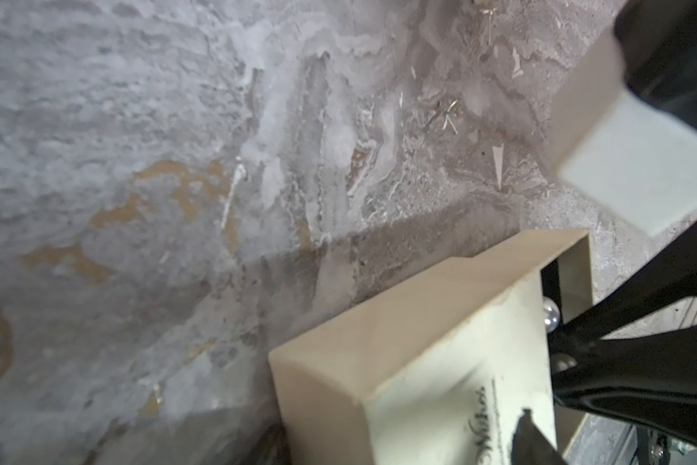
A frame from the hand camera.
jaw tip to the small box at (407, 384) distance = 1 inch
